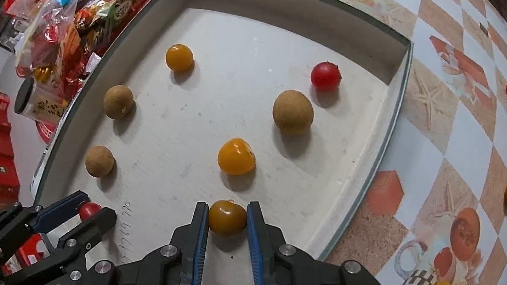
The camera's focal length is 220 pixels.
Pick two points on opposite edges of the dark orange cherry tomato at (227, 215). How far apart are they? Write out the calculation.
True size ≈ 2.1 cm
Edge pixels: (227, 200), (227, 237)
Size in the image = 237 - 200 = 37 px
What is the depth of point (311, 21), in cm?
13.9
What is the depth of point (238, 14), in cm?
16.3
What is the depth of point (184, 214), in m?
0.139
